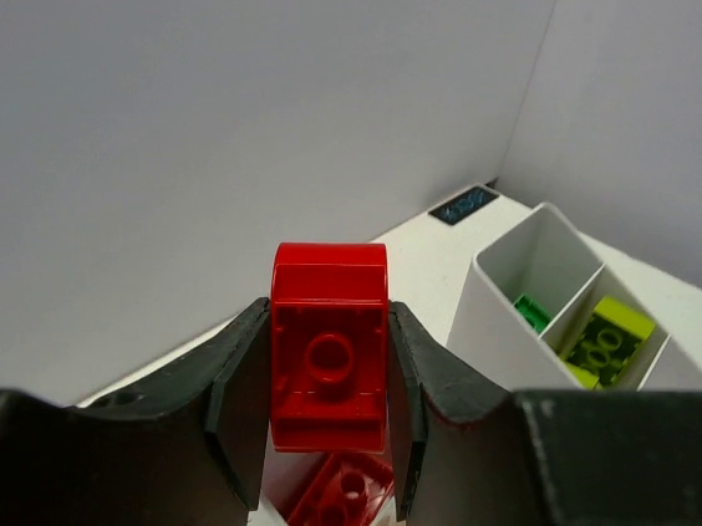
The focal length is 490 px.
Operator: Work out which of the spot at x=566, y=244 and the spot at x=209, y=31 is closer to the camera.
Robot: The spot at x=209, y=31, I think.
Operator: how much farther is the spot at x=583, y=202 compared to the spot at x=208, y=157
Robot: Just about 29.3 centimetres.
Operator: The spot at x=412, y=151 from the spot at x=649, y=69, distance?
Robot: Around 26.2 centimetres.
